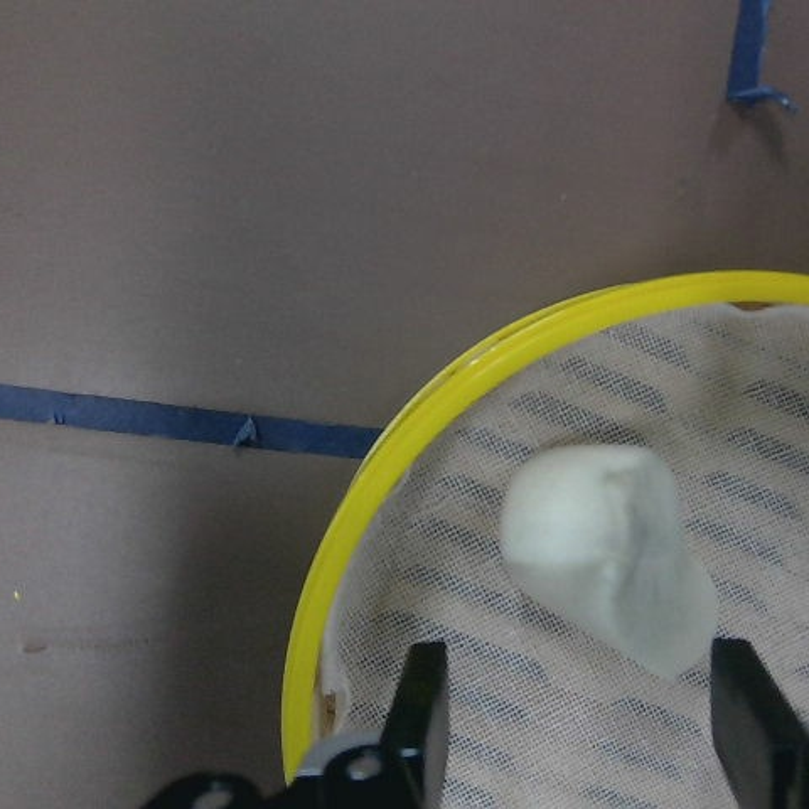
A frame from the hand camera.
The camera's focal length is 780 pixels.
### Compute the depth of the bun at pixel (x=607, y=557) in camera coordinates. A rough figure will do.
About 21 cm.

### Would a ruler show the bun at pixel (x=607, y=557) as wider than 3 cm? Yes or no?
Yes.

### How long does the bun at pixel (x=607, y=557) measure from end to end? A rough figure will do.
About 7 cm.

